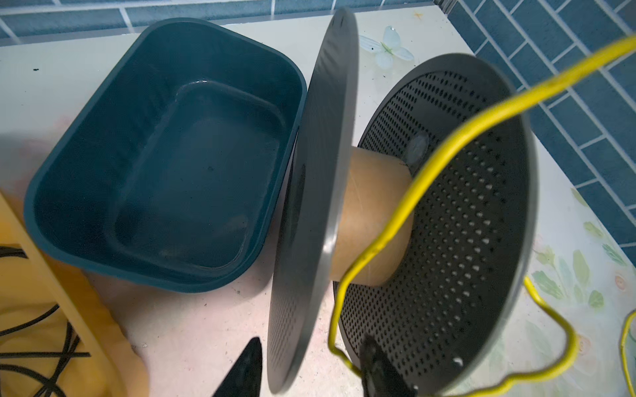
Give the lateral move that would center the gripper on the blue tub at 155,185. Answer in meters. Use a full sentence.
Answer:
For the fingers to line up with the blue tub at 155,185, the hand should shift 0.158 m to the left.
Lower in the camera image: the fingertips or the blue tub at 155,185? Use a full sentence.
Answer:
In the camera image, the fingertips appear lower than the blue tub at 155,185.
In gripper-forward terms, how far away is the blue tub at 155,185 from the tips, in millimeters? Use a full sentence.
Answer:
Along the gripper's pointing direction, the blue tub at 155,185 lies ahead of the fingertips by 164 mm.
